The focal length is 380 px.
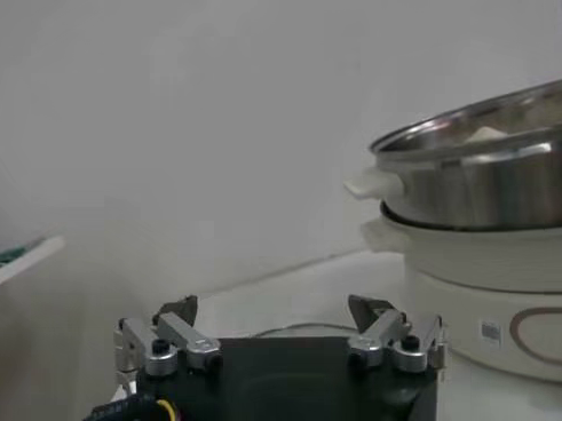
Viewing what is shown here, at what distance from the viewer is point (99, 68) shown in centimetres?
64.4

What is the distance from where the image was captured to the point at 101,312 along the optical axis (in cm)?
74.0

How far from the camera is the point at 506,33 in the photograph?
662 mm

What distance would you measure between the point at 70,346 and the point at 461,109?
2.724 feet

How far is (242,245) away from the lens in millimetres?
724

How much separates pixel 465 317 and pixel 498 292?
4.2 centimetres

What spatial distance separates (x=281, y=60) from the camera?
0.65 metres

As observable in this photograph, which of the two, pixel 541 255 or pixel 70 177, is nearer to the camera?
pixel 541 255

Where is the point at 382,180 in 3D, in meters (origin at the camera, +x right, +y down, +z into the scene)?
(0.097, -0.029, 0.370)

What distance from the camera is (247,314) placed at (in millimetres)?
609

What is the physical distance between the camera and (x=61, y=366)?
760 millimetres

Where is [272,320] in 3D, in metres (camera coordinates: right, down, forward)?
(-0.013, 0.165, 0.563)

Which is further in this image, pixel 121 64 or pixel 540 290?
pixel 121 64

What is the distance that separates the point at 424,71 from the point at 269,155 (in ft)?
0.99

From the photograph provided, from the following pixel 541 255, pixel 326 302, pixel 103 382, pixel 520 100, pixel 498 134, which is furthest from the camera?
pixel 103 382

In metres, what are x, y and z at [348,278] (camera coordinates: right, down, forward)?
(0.110, 0.112, 0.629)

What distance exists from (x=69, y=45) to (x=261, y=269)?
0.54 metres

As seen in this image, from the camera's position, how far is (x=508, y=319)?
0.32 m

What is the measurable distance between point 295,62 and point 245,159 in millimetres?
190

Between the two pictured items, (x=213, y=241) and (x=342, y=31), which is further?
(x=213, y=241)

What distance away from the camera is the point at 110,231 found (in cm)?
70.7

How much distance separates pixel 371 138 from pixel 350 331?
35.8 centimetres

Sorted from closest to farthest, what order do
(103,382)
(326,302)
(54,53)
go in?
1. (326,302)
2. (54,53)
3. (103,382)
